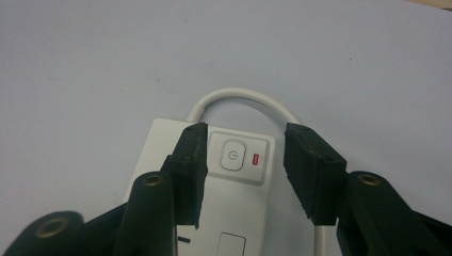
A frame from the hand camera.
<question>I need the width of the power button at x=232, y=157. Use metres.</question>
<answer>0.012 metres</answer>
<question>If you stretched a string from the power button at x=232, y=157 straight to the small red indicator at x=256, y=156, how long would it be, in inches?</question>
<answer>0.5 inches</answer>
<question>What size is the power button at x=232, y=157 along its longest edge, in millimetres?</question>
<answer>18 millimetres</answer>
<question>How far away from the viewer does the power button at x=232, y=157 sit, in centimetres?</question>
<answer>13.9 centimetres</answer>
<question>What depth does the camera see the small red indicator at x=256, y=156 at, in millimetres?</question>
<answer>138 millimetres</answer>
